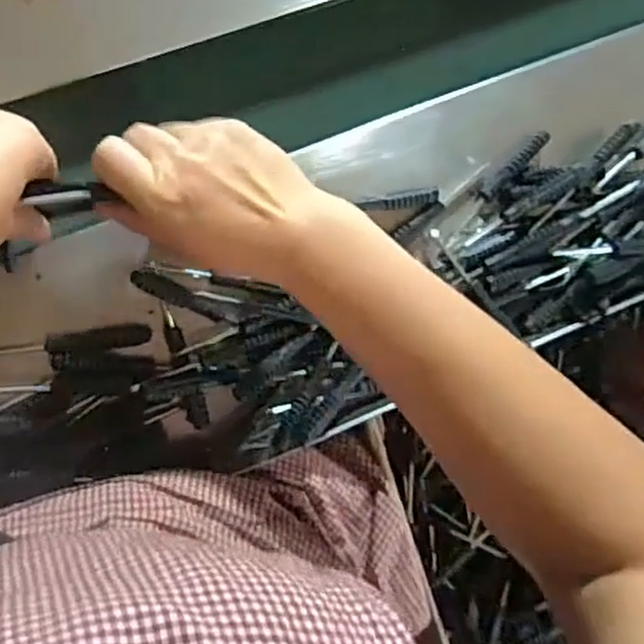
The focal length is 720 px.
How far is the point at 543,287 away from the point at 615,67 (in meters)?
0.673

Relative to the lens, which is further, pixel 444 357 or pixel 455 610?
pixel 455 610

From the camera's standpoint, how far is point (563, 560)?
38.1 centimetres

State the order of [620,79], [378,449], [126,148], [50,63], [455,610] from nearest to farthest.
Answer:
[126,148], [50,63], [378,449], [455,610], [620,79]

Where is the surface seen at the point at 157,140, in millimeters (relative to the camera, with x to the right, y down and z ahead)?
(-92, -100, 378)

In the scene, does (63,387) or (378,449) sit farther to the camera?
(378,449)

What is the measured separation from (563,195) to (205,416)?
0.296 meters

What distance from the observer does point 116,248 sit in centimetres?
45.4

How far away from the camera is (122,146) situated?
1.178 feet

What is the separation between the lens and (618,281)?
1.826 feet

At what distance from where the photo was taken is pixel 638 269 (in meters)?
0.563

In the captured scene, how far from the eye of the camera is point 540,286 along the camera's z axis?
0.548 meters

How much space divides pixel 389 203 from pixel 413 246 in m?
0.041

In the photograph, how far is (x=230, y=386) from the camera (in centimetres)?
48.0

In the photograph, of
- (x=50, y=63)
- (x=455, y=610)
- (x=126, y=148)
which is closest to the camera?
(x=126, y=148)

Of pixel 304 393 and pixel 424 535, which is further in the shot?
pixel 424 535

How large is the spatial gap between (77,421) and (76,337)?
0.053 meters

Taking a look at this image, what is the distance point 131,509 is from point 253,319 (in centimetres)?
14.2

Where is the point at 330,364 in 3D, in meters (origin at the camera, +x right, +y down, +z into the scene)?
(0.001, 0.026, 0.492)

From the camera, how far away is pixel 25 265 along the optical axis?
0.444m

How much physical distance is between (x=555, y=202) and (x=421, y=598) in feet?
0.962

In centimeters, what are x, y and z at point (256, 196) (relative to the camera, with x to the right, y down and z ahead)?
(-3.7, -6.8, 38.0)

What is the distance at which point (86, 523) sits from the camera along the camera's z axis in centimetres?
38.8
